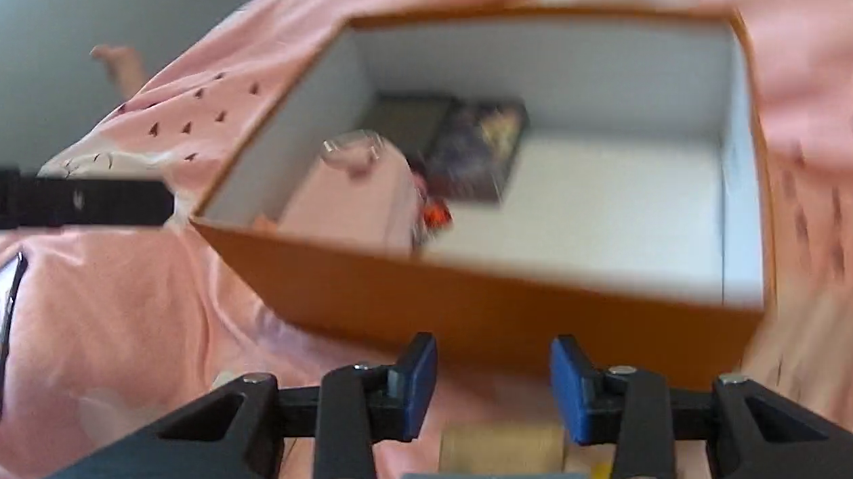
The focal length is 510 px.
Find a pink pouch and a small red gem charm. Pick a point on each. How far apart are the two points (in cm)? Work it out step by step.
Pink pouch: pixel (362, 195), depth ≈ 32.8 cm
Small red gem charm: pixel (435, 215), depth ≈ 36.8 cm
Offset in the image plane ≈ 4.6 cm
Depth offset = 36.8 - 32.8 = 4.0 cm
Straight-line distance = √(offset in the image plane² + depth offset²) = √(4.6² + 4.0²) = 6.1 cm
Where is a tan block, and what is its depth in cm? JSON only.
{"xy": [500, 450], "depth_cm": 22.3}
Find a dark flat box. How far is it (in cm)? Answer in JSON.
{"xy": [406, 114], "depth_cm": 40.7}
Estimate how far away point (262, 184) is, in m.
0.315
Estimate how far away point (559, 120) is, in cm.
40.6
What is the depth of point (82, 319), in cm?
27.1
